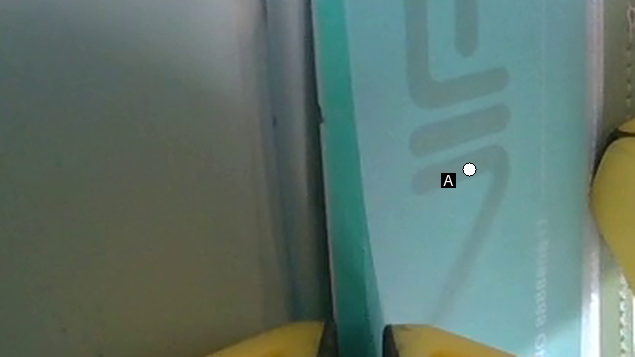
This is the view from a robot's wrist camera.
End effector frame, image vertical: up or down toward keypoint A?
Up
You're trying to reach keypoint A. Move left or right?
Right
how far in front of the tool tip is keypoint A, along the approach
2.1 cm
